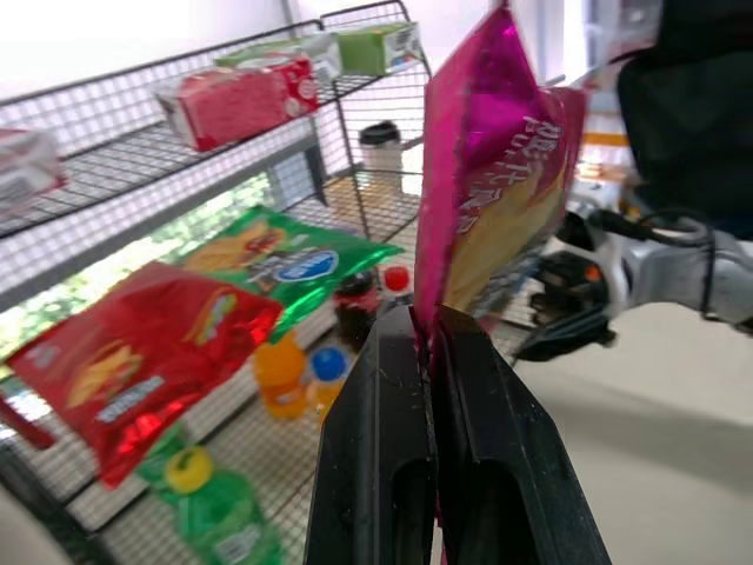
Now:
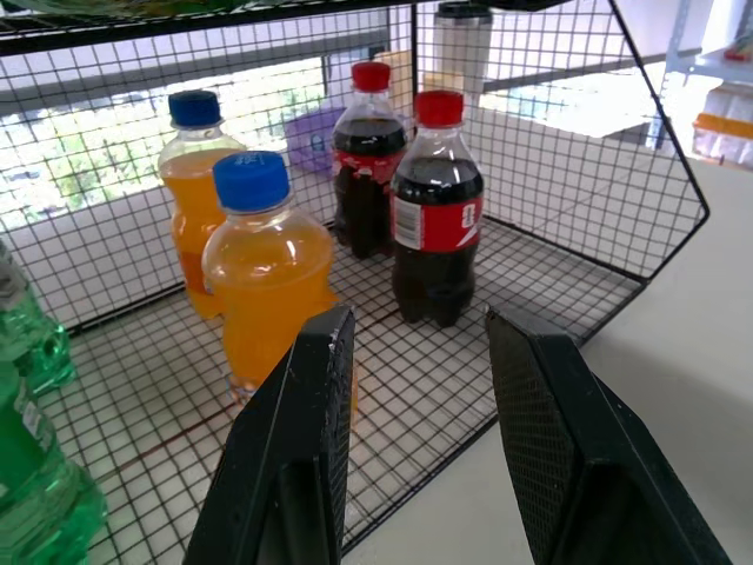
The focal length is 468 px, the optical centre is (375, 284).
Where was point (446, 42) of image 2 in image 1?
[371, 156]
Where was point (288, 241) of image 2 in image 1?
hidden
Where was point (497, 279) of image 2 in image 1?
hidden
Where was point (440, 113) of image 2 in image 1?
[398, 281]
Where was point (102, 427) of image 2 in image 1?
hidden
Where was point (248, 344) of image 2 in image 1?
hidden
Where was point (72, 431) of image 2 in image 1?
hidden
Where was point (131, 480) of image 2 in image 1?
[281, 523]
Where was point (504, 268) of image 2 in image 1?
hidden
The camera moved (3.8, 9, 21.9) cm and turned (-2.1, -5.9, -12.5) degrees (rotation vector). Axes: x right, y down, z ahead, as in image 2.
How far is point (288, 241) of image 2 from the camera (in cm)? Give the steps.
Match in image 1: hidden, so can't triangulate
Depth by eye ≈ 20.2 cm
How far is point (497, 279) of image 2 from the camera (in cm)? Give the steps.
Match in image 1: hidden, so can't triangulate
Depth by eye ≈ 37.5 cm
